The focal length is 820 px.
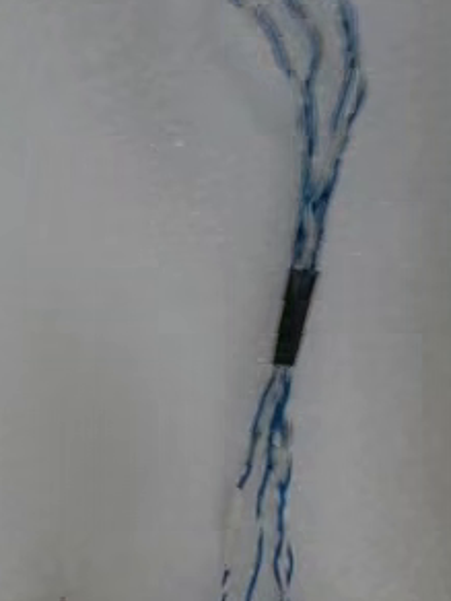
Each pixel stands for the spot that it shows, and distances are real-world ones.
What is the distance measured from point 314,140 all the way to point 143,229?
0.119 feet

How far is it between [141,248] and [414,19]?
0.214 ft

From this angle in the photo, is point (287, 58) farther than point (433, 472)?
No

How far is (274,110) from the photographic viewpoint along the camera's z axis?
0.15 metres

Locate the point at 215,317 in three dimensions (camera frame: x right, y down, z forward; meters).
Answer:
(-0.002, 0.004, 0.165)

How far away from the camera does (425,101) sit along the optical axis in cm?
15.6

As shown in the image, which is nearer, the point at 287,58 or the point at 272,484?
the point at 287,58

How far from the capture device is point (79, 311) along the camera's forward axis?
16.3 cm

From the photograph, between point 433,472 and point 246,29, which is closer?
point 246,29

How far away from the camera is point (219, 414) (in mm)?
170

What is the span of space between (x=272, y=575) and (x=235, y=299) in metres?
0.07

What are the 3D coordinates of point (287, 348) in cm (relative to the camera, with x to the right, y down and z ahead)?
(1.3, 1.0, 16.7)

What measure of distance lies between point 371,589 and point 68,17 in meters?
0.14

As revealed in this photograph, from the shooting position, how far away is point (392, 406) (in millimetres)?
172

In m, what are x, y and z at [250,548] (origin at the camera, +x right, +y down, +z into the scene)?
(0.006, 0.056, 0.179)

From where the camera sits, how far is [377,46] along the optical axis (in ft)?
0.50

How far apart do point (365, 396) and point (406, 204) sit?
40 mm

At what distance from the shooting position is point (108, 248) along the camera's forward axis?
0.16m

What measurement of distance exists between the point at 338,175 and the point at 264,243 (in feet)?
0.06

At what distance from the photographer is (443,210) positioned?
162mm

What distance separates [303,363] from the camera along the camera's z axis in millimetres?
168
